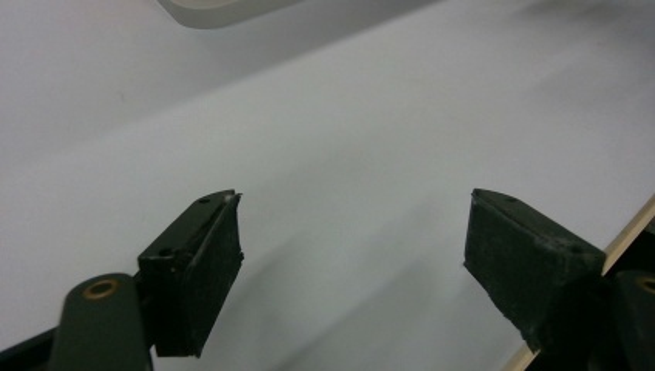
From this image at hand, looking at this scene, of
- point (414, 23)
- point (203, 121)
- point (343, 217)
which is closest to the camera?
point (343, 217)

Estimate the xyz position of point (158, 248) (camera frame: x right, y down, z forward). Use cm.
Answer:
(-3.1, 1.2, 6.2)

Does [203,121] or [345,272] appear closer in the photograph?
[345,272]

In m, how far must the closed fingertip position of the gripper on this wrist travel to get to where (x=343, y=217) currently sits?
0.017

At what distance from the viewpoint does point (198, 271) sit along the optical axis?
0.063m

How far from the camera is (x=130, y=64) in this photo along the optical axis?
0.175 metres

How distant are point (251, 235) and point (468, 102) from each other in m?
0.126

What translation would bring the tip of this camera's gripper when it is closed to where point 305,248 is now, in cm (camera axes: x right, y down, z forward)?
(-1.8, 1.6, 0.8)

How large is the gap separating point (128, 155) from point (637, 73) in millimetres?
273

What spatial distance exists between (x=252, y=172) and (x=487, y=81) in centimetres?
13.6

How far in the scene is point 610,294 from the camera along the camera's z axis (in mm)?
62

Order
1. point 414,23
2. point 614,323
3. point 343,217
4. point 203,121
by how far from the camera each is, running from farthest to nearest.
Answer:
point 414,23
point 203,121
point 343,217
point 614,323

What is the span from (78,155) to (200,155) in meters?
0.050

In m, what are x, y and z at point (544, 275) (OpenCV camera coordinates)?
(0.044, 0.018, 0.067)

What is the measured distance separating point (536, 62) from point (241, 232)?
19.2cm

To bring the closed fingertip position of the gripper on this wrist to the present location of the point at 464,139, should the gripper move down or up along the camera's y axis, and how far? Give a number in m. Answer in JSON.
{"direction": "up", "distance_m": 0.028}

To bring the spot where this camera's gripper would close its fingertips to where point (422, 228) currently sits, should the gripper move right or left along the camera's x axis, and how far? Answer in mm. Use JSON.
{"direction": "right", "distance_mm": 26}

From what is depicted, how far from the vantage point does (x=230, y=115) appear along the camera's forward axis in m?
0.156

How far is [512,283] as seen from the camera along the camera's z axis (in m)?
0.076

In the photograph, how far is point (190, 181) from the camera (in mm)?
134

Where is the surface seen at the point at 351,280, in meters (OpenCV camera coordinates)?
(0.009, 0.033, 0.114)

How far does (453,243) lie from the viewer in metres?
0.124

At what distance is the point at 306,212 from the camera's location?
0.421ft

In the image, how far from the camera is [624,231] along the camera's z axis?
0.434ft

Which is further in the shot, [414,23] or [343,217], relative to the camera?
[414,23]

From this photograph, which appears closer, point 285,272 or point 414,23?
point 285,272

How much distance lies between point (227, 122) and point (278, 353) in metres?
0.100
